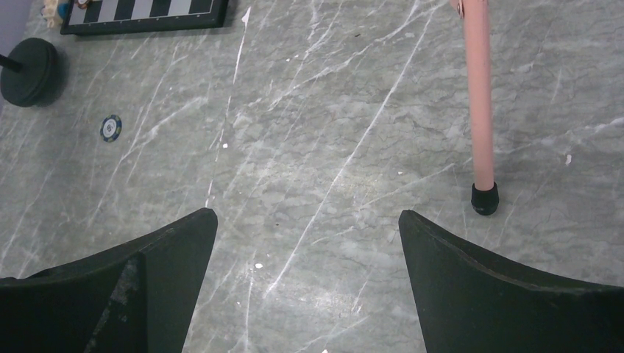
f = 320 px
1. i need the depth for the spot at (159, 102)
0.425 metres
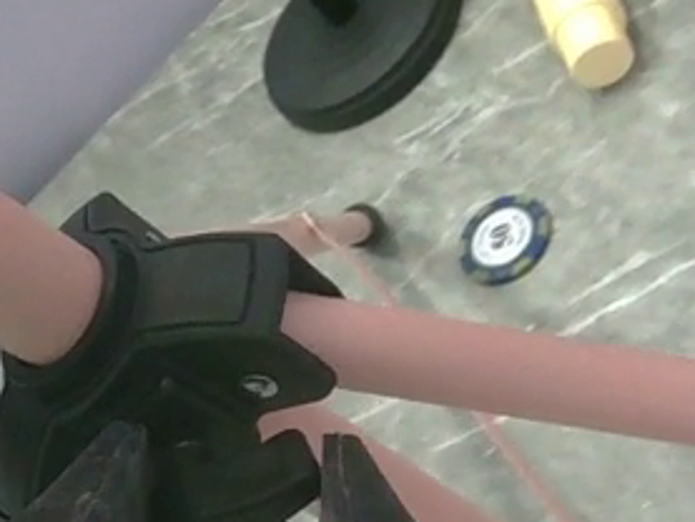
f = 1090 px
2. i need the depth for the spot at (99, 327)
0.147 metres
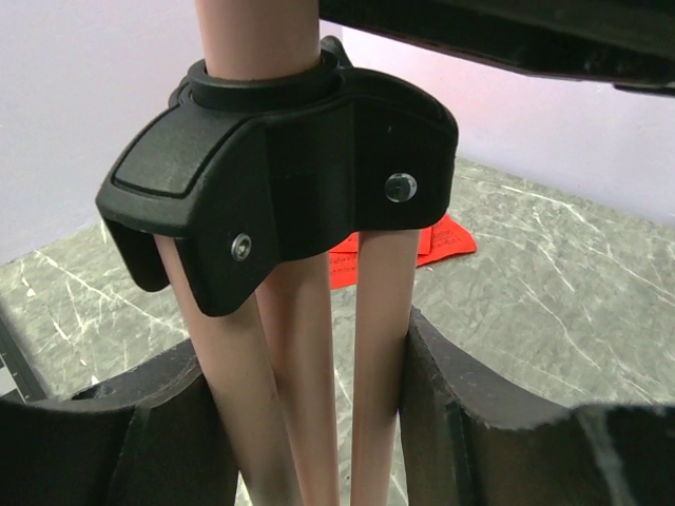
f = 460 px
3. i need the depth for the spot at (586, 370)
0.405 metres
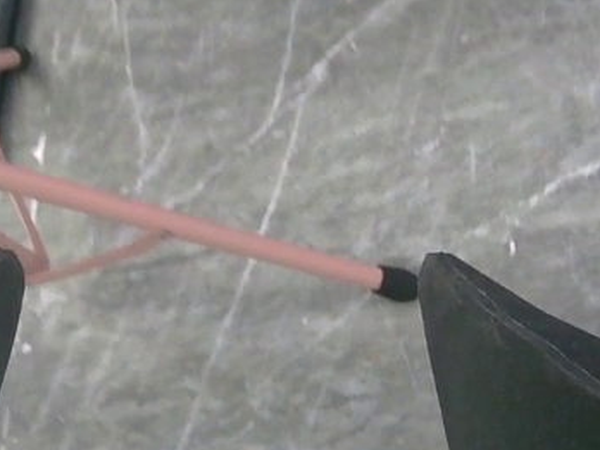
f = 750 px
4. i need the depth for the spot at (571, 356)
0.095 metres
